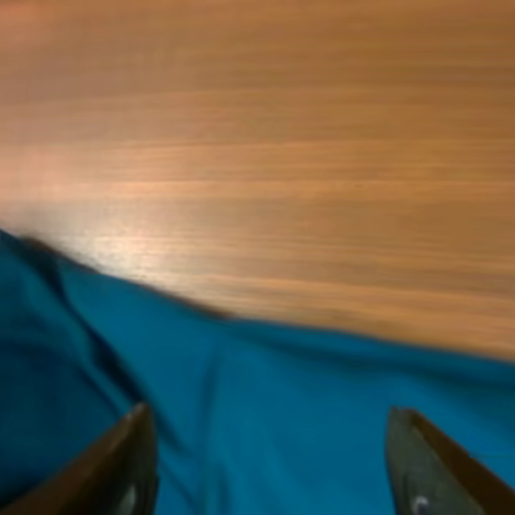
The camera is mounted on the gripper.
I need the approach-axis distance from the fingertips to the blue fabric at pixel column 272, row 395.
14.0 cm.
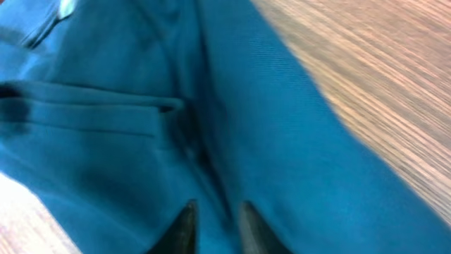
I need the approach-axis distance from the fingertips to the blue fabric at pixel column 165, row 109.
6.8 cm.
